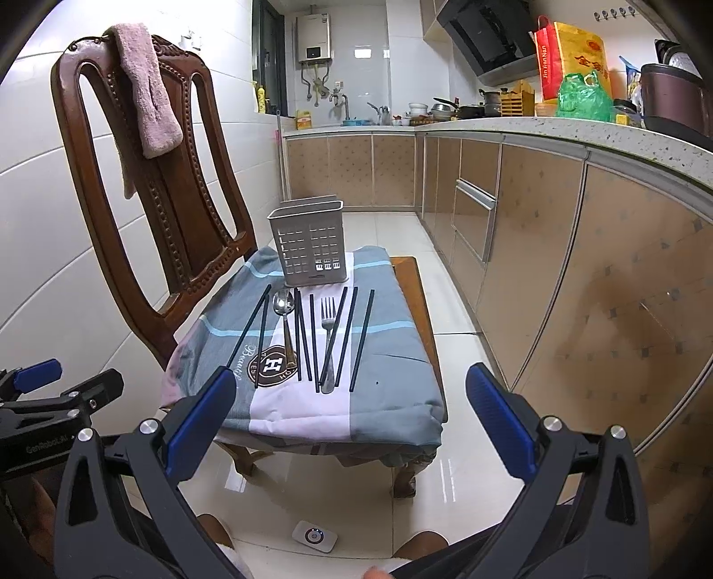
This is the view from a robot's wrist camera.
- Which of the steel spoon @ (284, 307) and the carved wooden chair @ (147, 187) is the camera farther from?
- Looks like the steel spoon.
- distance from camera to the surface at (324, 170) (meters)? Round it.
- Close to 2.27m.
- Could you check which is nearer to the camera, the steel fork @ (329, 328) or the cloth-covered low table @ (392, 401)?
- It looks like the cloth-covered low table is nearer.
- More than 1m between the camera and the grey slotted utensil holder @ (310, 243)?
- no
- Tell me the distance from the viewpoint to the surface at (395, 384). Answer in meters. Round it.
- Around 0.33m.
